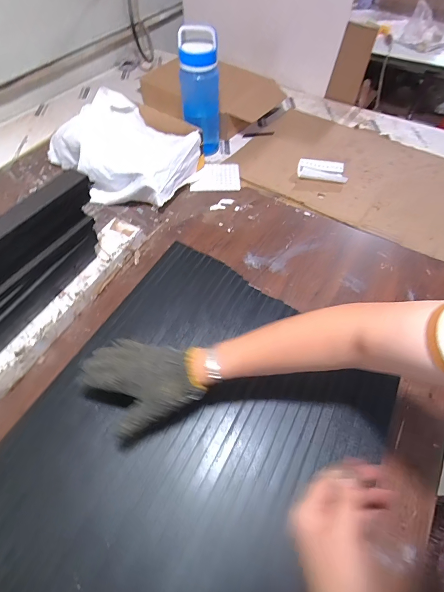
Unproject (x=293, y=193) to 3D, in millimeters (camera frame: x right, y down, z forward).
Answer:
(188, -269, 844)

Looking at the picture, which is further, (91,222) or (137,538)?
(91,222)

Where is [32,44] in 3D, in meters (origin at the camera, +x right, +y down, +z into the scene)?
(-0.757, -1.007, 1.284)

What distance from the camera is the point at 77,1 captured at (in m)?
1.223

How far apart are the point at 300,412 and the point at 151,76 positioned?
1105 millimetres

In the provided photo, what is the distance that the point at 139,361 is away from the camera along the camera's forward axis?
0.438 metres

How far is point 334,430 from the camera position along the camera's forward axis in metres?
0.461

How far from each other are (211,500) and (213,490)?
11 mm

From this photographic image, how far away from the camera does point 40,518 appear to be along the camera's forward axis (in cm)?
39.7

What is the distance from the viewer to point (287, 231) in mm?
750

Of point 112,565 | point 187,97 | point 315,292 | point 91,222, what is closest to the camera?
point 112,565

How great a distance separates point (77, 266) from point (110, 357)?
0.809 ft

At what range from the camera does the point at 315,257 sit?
0.695 meters

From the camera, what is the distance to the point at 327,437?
0.458 meters

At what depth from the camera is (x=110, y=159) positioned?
0.757 metres

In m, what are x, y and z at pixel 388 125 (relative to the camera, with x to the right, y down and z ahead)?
(0.515, -0.529, 0.992)

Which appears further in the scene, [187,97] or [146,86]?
[146,86]

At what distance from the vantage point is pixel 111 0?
1217 mm

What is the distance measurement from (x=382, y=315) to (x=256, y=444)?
250mm

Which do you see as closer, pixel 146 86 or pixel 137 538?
pixel 137 538

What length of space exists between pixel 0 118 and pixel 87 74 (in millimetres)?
569

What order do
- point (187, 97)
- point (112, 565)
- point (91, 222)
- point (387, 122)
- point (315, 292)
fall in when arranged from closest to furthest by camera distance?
point (112, 565) → point (91, 222) → point (315, 292) → point (187, 97) → point (387, 122)

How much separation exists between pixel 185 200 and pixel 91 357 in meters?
0.505
